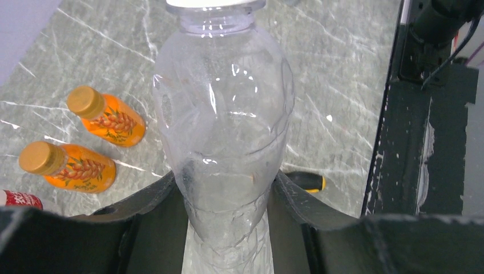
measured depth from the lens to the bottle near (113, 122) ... 13.6 inches
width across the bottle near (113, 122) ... 2.5 inches
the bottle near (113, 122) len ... 4.7 inches
